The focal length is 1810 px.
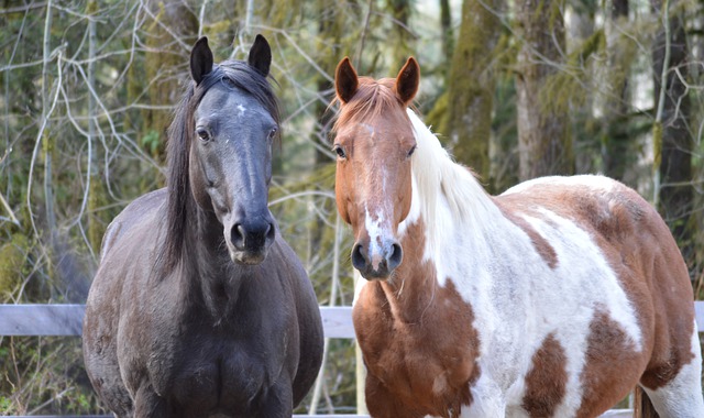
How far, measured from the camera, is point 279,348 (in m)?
7.41

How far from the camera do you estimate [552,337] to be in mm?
8508

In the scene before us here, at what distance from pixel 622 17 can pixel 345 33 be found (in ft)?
11.6

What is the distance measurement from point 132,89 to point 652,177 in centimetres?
577

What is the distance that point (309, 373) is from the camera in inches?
359

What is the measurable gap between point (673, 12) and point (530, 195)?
29.3 ft

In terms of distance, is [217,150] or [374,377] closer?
[217,150]

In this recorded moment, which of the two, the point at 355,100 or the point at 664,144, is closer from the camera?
the point at 355,100

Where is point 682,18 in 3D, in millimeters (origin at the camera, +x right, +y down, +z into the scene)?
(3627, -2094, 19906)

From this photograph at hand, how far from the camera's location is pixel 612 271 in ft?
30.9

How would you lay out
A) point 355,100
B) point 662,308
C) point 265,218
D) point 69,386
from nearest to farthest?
point 265,218
point 355,100
point 662,308
point 69,386

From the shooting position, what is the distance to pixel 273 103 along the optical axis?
730 cm

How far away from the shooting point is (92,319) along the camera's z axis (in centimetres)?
884

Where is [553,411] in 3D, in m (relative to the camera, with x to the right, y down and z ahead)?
(0.96, 0.96, 8.59)

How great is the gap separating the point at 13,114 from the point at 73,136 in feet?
1.93

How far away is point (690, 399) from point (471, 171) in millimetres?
1906

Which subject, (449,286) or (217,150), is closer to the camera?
(217,150)

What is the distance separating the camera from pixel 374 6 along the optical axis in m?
21.0

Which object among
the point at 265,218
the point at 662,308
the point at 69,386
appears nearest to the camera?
the point at 265,218

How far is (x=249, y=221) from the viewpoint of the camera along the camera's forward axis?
625 centimetres

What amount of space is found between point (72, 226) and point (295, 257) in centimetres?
592

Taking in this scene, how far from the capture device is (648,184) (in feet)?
79.9

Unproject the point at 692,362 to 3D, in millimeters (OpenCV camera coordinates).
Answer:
(1854, 836, 9883)
